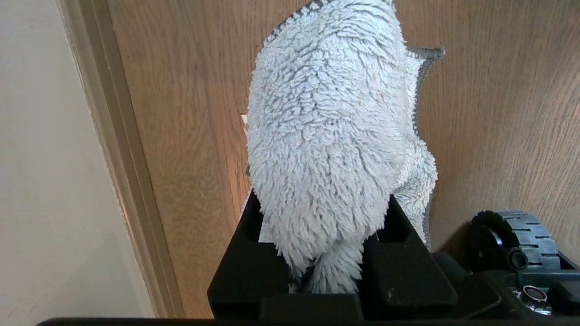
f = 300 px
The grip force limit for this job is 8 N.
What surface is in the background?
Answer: It is a brown surface with a wood grain look.
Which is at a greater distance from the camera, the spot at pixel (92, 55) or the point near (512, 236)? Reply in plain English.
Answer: The point near (512, 236) is further away.
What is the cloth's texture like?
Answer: The cloth looks fluffy, with a shaggy pile.
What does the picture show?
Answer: A black gripper holds a fluffy, pale grey-blue cloth in front of a brown wood-grain surface, with a ridged black part at the lower right.
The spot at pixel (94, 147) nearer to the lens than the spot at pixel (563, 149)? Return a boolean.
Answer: true
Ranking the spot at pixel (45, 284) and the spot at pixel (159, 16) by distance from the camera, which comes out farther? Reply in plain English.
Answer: That would be the spot at pixel (159, 16).
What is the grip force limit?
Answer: The grip force limit is 8 N.
